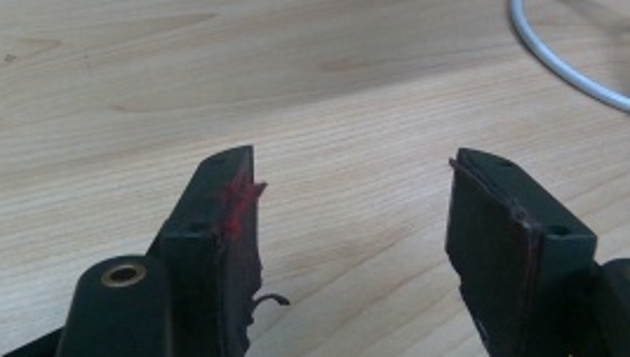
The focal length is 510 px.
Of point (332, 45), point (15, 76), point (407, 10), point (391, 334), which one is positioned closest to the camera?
point (391, 334)

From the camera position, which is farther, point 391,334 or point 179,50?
point 179,50

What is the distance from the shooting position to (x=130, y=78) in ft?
0.705

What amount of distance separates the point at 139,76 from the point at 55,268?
0.093m

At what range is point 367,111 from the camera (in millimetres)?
215

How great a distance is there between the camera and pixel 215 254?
7.5 cm

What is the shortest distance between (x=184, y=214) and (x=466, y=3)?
24.1cm

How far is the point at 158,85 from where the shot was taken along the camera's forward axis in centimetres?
21.4

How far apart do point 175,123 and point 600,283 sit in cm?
16.5

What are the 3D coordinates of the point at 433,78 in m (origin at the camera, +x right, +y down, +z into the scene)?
(0.054, -0.045, 0.232)

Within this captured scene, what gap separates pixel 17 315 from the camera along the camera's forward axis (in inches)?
5.86

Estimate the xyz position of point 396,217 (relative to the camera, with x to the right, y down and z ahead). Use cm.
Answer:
(2.9, 1.4, 18.3)

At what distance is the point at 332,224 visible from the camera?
17.8 centimetres

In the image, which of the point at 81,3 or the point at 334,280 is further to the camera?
the point at 81,3

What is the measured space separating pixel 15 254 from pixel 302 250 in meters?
0.092

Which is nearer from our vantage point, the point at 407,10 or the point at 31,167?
the point at 31,167

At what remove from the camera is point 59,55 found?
22.1 centimetres

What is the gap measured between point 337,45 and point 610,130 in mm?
126

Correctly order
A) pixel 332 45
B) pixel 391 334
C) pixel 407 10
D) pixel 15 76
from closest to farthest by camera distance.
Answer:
pixel 391 334 → pixel 15 76 → pixel 332 45 → pixel 407 10

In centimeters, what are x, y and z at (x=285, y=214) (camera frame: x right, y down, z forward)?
(-1.0, 1.3, 17.9)

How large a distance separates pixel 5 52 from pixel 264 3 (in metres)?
0.121

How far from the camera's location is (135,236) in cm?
16.9

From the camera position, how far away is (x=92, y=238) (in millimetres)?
167
